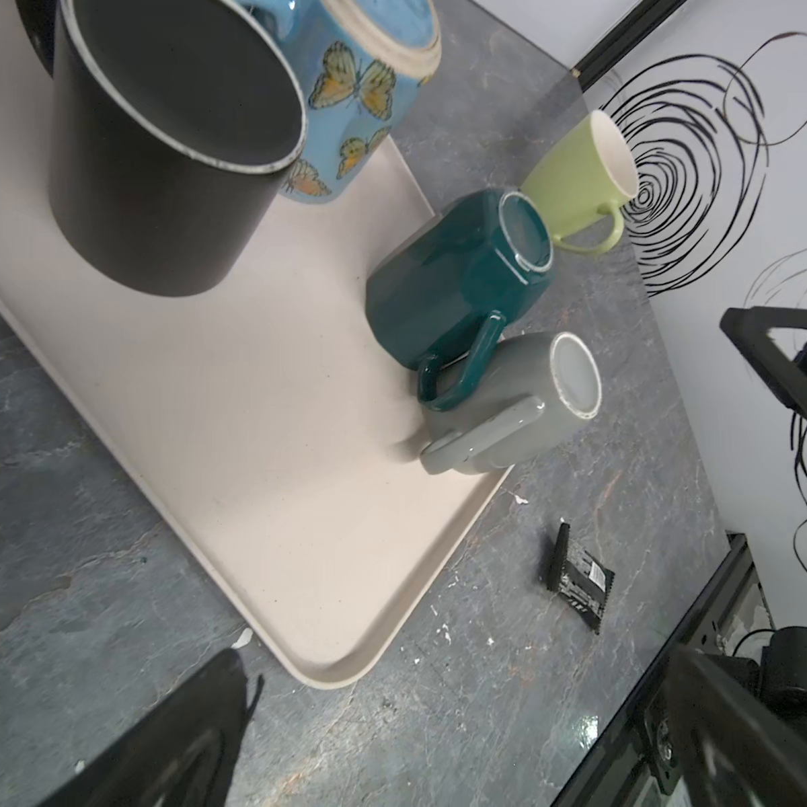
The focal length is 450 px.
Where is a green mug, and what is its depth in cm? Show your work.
Position in the image: (577, 175)
Opposite edges: (552, 148), (623, 225)
Size in the image = sqrt((623 - 552)**2 + (225 - 148)**2) = 105 px
Actual size ~ 9.6 cm
Depth = focal length * actual size / size in the image = 450 * 9.6 / 105 = 41.1 cm
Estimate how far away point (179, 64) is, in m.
0.159
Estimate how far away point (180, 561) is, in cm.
20.5
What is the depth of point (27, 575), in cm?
17.2
